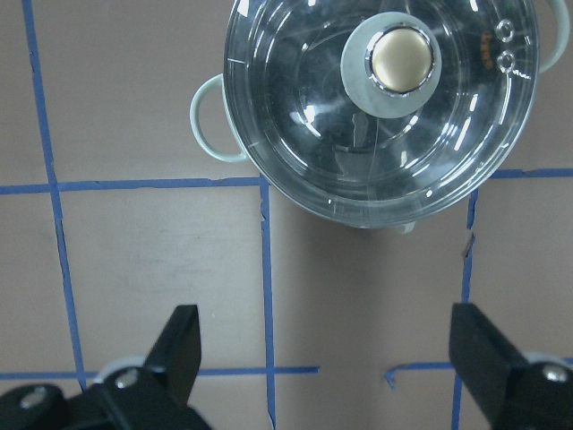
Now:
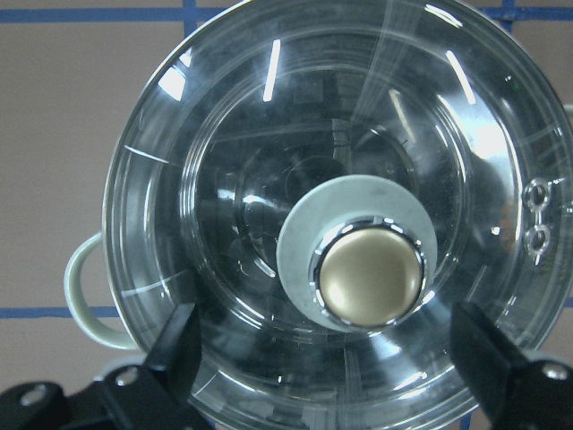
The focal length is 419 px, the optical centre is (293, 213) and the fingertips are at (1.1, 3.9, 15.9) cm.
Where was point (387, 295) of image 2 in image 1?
[412, 67]
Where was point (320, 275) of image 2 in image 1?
[372, 63]
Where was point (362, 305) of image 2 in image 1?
[399, 77]
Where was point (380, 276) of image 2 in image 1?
[408, 56]
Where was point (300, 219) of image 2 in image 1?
[355, 40]
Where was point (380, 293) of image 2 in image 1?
[409, 67]
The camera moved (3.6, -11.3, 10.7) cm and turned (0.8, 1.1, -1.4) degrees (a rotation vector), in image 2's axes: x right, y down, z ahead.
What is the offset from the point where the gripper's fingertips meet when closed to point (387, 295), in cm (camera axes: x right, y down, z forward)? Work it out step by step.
Same point in image 1: (412, 67)
Lens distortion: small
With the camera's turn undone = (412, 67) rotated by (-0.8, -1.1, 1.4) degrees = (406, 77)
Disparity in y = 77 − 295 = -218 px
Pixels from centre = 77 − 213 = -136 px
Depth = (focal length × move down − pixels from centre × move ahead) ÷ disparity = (419 × (-11.3) − (-136) × 10.7) ÷ (-218) = (-4734.7 − (-1455.2)) ÷ (-218) = -3279.5 ÷ (-218) = 15.0 cm
Right of the camera = (x − centre x) × depth ÷ focal length = (387 − 293) × 15.0 ÷ 419 = 3.4 cm
Down from the camera = (y − centre y) × depth ÷ focal length = (295 − 213) × 15.0 ÷ 419 = 2.9 cm
Offset = (right, down, depth) − fingertips = (3.4, 2.9, 15.0) − (1.1, 3.9, 15.9) = (2.3, -1.0, -0.9) cm
Between the fingers? maybe
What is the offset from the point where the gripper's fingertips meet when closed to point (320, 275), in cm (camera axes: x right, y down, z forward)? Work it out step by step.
Same point in image 1: (372, 63)
Lens distortion: small
With the camera's turn undone = (372, 63) rotated by (-0.8, -1.1, 1.4) degrees = (367, 72)
Disparity in y = 72 − 275 = -203 px
Pixels from centre = 72 − 213 = -141 px
Depth = (focal length × move down − pixels from centre × move ahead) ÷ disparity = (419 × (-11.3) − (-141) × 10.7) ÷ (-203) = (-4734.7 − (-1508.7)) ÷ (-203) = -3226 ÷ (-203) = 15.9 cm
Right of the camera = (x − centre x) × depth ÷ focal length = (320 − 293) × 15.9 ÷ 419 = 1.0 cm
Down from the camera = (y − centre y) × depth ÷ focal length = (275 − 213) × 15.9 ÷ 419 = 2.4 cm
Offset = (right, down, depth) − fingertips = (1.0, 2.4, 15.9) − (1.1, 3.9, 15.9) = (-0.1, -1.5, 0.0) cm
Between the fingers? maybe
